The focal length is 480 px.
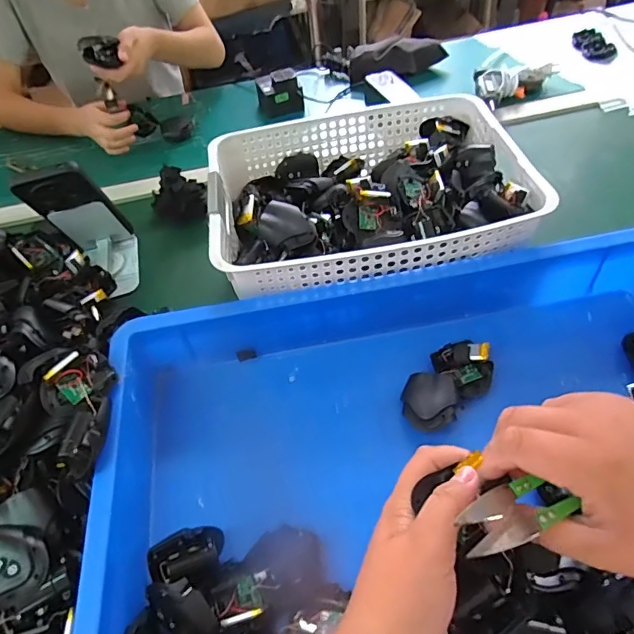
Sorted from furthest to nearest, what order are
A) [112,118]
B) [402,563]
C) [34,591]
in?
[112,118]
[34,591]
[402,563]

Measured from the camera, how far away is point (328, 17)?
2.095m

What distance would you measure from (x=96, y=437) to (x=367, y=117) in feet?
1.675

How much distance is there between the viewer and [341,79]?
3.119 ft

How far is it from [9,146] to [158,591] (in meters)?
0.886

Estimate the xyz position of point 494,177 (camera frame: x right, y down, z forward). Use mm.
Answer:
(199, -157, 537)

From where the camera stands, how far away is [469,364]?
479 mm

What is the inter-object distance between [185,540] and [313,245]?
30.6cm

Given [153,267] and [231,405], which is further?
[153,267]

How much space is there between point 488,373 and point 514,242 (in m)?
0.137

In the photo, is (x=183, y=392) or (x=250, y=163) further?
(x=250, y=163)

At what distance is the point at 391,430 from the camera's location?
45.7 centimetres

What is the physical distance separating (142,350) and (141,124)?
54.7 centimetres

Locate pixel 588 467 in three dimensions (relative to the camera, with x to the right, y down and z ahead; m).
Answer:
(0.121, 0.067, 0.218)

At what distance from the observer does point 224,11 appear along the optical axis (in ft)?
5.134

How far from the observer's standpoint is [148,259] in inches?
26.29

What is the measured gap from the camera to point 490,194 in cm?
49.9

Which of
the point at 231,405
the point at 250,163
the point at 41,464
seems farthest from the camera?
the point at 250,163

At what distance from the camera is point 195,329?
48.4 cm

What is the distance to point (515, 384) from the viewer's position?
1.565 ft

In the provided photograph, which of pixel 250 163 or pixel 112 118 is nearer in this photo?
pixel 250 163

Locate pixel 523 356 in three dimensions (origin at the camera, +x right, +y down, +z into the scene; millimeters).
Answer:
(210, 40, 493)

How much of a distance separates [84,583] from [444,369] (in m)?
0.352
